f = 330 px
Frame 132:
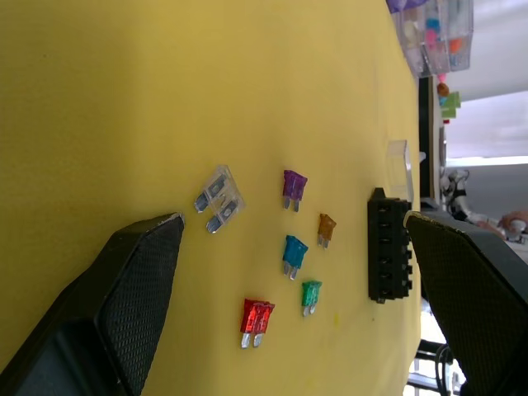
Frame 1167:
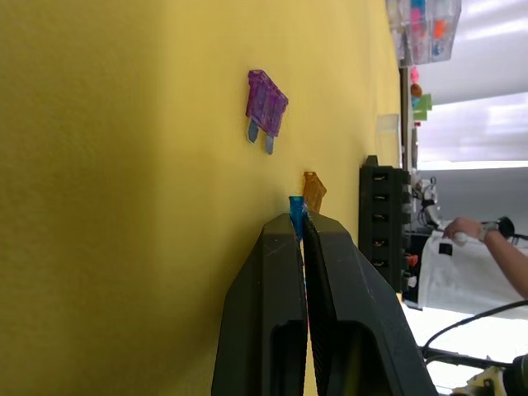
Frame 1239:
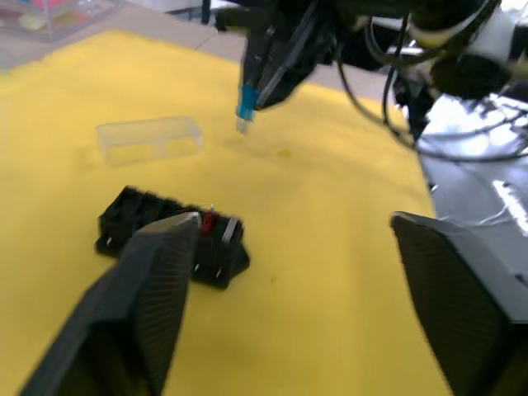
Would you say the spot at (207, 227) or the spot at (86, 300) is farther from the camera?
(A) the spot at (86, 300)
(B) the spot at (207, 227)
B
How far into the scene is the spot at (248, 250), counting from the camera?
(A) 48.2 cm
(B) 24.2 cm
B
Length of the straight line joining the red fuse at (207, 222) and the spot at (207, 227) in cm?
0.5 cm
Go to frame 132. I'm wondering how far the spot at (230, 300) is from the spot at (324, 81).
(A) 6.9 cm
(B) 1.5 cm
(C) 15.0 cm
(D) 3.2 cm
C
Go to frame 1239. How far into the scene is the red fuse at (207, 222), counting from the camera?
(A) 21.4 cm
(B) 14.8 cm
A
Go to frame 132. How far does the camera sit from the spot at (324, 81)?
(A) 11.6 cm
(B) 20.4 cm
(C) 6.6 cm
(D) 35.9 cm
B
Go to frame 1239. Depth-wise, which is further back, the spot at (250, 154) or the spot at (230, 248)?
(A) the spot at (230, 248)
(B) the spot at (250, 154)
B
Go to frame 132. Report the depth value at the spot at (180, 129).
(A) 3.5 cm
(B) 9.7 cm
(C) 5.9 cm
B
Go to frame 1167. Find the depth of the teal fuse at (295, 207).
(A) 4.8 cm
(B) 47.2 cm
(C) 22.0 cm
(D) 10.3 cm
D
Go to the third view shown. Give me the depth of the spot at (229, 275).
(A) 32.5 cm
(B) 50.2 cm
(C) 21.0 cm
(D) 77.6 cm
C
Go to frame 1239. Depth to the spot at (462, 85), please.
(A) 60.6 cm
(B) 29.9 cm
B
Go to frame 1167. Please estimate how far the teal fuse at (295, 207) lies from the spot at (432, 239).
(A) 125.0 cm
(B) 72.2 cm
A
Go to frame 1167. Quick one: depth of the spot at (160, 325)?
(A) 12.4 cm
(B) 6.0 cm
B
